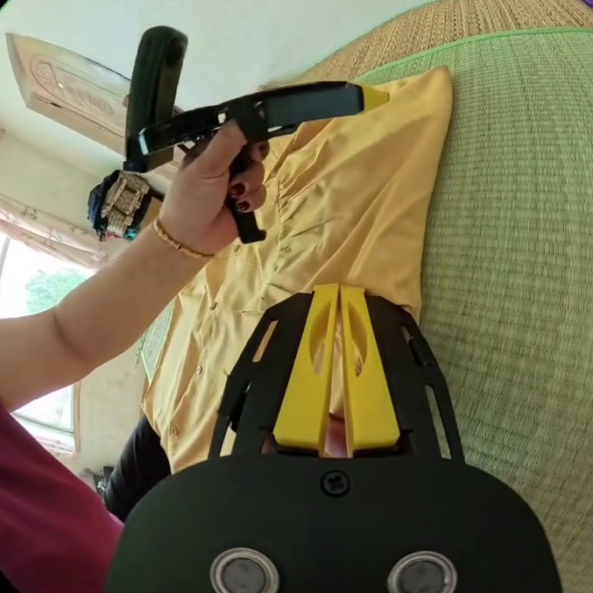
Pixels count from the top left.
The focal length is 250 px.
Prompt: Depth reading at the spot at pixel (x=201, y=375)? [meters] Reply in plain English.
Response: In this image, the depth of the spot at pixel (x=201, y=375) is roughly 0.42 m.

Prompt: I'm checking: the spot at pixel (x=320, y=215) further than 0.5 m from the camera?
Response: No

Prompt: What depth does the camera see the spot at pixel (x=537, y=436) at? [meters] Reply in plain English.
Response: The picture puts the spot at pixel (x=537, y=436) at a depth of 0.08 m.

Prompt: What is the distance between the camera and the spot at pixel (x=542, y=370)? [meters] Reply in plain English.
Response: The camera sees the spot at pixel (x=542, y=370) at a depth of 0.09 m.

